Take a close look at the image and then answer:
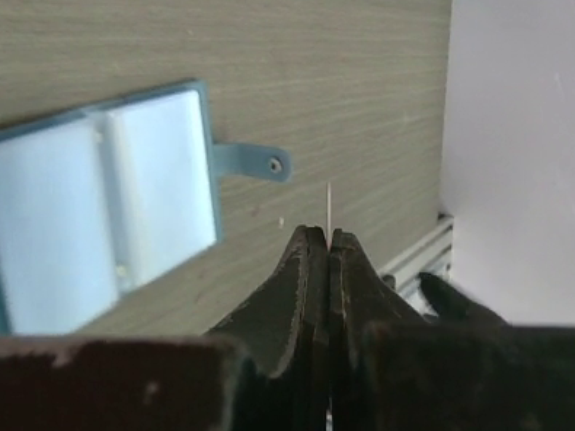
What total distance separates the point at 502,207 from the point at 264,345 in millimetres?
718

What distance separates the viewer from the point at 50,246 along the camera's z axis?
268 millimetres

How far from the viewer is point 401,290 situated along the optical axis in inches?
26.09

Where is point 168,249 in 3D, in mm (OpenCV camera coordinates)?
(-66, 19, 329)

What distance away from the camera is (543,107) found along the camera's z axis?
2.199ft

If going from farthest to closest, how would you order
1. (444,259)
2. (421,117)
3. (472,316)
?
(444,259)
(421,117)
(472,316)

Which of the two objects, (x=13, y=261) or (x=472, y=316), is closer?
(x=472, y=316)

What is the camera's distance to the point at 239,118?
37.3cm

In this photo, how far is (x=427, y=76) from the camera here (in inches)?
24.91

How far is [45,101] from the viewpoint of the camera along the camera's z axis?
261mm

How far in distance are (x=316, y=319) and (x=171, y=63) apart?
0.259 m

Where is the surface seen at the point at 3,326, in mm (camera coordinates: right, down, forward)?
(-119, 47, 255)

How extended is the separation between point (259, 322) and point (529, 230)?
0.714 m

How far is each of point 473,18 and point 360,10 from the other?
0.911 ft

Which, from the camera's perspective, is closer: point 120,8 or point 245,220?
point 120,8

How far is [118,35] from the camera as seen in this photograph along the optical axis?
0.937 feet

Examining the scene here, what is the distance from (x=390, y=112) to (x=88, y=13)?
356 millimetres

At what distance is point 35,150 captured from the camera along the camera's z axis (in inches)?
9.83

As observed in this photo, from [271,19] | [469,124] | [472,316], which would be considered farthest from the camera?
[469,124]

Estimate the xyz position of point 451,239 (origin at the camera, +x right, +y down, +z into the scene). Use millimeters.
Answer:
(230, 33, 785)

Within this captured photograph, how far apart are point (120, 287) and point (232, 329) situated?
0.235 meters

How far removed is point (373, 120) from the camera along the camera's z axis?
536 mm

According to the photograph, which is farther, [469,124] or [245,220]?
[469,124]
